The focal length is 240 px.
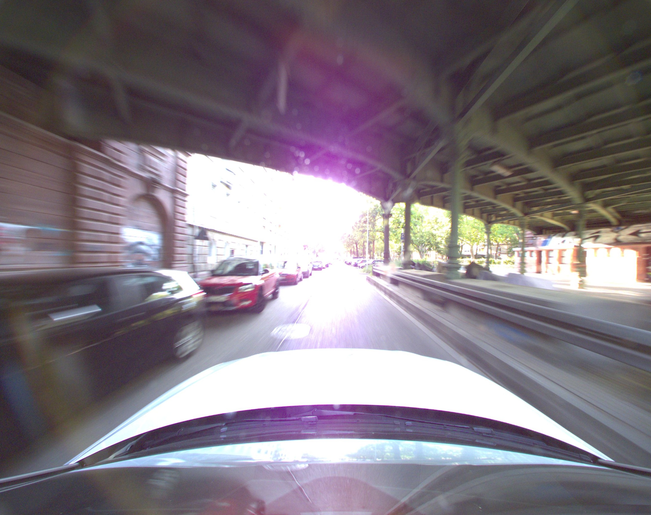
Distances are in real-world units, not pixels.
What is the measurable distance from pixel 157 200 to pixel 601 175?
20.2 metres

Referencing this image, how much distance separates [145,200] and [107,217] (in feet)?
7.97

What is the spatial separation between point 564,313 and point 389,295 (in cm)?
665

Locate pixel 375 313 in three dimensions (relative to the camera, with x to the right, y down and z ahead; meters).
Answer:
(1.25, 1.55, 6.69)

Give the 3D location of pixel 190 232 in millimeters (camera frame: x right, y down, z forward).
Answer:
(-7063, -1192, 12354)

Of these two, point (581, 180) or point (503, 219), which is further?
point (503, 219)

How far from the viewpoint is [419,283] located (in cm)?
712

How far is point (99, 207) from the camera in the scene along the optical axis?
7295 mm

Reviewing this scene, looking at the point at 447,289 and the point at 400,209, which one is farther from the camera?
the point at 400,209

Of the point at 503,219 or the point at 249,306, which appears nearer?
the point at 249,306

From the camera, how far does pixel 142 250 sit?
9.80 m

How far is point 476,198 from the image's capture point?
53.1 feet

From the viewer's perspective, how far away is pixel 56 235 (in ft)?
20.9

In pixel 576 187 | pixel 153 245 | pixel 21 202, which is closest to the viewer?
pixel 21 202

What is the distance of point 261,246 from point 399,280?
22.1m

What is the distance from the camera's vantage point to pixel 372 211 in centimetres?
2676

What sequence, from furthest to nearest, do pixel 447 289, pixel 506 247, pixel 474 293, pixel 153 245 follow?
1. pixel 506 247
2. pixel 153 245
3. pixel 447 289
4. pixel 474 293

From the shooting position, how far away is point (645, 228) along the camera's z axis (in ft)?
62.7

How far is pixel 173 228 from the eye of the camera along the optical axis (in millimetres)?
10963

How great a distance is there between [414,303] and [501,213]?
75.4 ft

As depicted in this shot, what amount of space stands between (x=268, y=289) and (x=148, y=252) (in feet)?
19.7

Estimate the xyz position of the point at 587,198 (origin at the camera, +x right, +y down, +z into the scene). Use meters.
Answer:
(14.27, -3.16, 13.48)

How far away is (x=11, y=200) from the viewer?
549 centimetres
